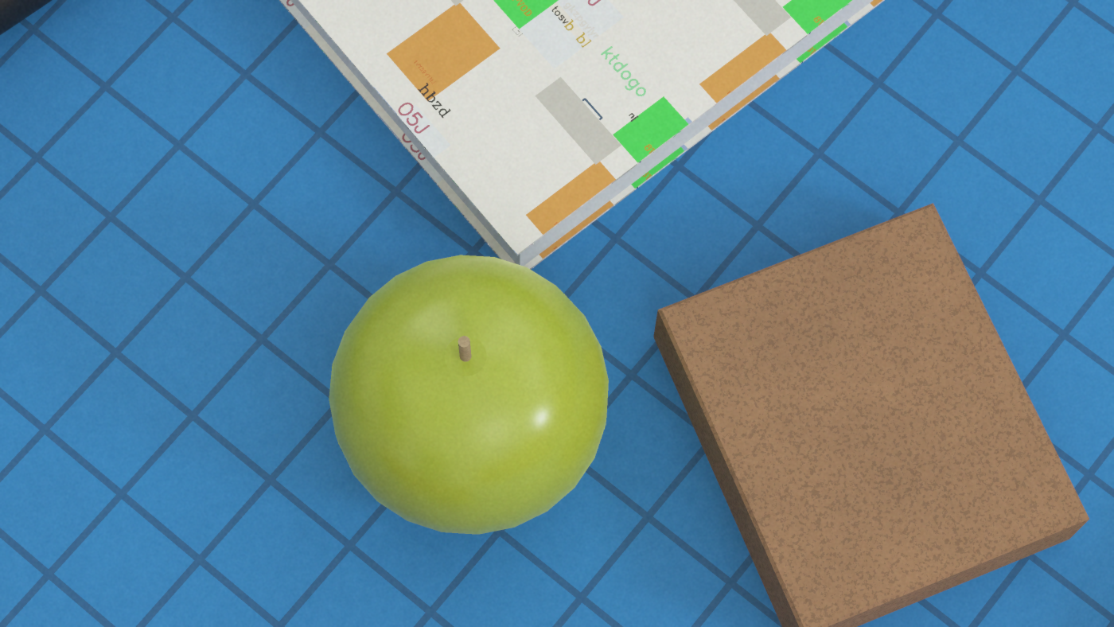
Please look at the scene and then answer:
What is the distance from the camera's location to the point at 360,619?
1.703ft

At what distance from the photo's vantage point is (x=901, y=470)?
20.02 inches

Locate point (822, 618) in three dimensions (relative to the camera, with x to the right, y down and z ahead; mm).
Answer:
(59, 67, 498)

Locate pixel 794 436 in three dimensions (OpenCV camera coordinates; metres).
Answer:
(0.054, 0.028, 0.511)

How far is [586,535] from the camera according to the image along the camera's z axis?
52.6 centimetres

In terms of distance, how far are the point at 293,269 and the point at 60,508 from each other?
0.079 meters

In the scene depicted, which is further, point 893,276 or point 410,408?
point 893,276

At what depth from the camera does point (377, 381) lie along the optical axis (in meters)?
0.482

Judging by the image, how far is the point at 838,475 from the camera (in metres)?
0.508

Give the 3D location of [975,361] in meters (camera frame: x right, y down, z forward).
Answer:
(0.096, 0.011, 0.517)

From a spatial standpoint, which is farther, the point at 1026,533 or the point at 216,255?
the point at 216,255

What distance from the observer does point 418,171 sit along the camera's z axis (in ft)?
1.819

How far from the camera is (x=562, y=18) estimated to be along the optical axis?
54.9 cm

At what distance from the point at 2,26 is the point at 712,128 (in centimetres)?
17.6

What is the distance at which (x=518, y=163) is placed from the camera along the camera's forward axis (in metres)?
0.536

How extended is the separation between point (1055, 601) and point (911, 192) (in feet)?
0.347

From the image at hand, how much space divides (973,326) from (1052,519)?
0.157 feet

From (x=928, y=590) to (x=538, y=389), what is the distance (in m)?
0.104

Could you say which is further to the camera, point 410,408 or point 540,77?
point 540,77

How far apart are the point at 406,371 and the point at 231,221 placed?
9.2 cm

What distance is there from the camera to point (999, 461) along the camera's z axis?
1.671 ft
